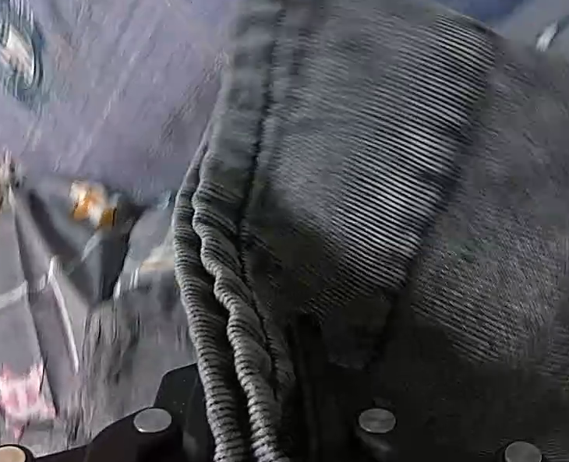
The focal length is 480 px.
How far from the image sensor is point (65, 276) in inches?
21.30

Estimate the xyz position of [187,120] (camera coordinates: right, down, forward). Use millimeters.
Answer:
(-99, -113, 474)

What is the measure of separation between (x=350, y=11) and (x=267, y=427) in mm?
130

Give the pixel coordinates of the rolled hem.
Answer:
(249, 354)

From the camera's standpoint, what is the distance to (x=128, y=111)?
19.36 inches

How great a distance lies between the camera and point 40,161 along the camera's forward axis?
62.2 cm

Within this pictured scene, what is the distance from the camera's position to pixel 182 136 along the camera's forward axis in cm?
49.5

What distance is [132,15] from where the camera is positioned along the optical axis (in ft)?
1.32

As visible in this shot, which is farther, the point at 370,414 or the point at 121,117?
the point at 121,117

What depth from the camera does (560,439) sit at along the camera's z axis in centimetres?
10.6

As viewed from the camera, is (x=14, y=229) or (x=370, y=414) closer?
(x=370, y=414)

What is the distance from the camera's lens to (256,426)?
3.09 inches

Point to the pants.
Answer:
(483, 214)

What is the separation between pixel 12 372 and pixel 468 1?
23.93 inches

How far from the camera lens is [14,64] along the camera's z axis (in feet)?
1.67

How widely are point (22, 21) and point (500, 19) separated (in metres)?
0.50

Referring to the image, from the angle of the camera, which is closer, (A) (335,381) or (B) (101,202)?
(A) (335,381)

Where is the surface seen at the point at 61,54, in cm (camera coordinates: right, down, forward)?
(-24.9, -19.6, 47.0)

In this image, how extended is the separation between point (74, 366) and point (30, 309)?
10.1cm
